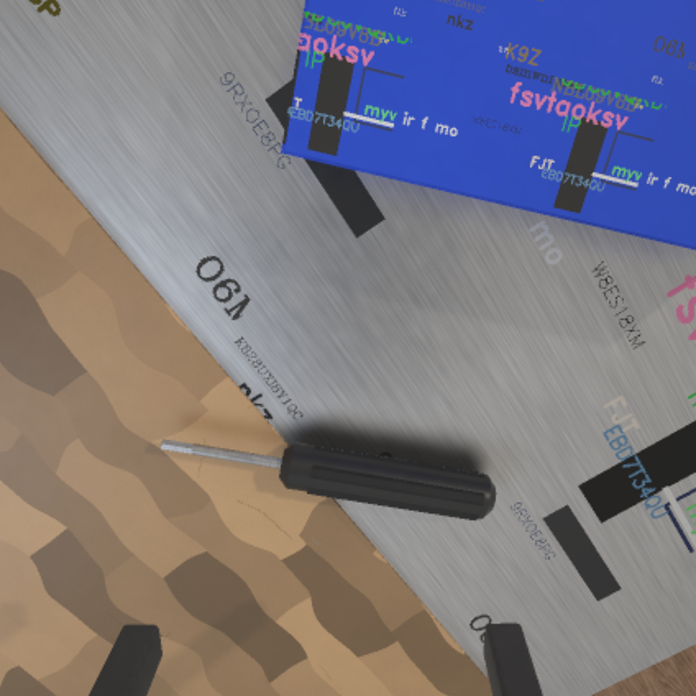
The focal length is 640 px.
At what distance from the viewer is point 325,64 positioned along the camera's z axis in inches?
5.30

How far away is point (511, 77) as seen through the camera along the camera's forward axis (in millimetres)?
135

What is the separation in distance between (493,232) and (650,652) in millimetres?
187

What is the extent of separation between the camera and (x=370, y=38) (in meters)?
0.133

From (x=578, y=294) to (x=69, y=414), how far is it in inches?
6.81

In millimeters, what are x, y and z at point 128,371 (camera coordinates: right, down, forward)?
(-72, 8, 212)

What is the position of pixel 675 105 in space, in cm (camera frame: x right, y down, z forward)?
(7.0, -5.2, 13.6)

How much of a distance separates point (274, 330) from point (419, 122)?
91 millimetres

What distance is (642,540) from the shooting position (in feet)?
0.767

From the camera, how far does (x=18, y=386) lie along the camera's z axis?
0.702 ft

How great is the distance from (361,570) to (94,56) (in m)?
0.188

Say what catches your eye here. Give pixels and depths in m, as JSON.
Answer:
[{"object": "screwdriver", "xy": [368, 478], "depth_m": 0.206}, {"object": "box", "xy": [586, 74], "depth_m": 0.134}]

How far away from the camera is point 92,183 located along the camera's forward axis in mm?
195

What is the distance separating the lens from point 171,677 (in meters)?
0.253

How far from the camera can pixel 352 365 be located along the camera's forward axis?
212 mm
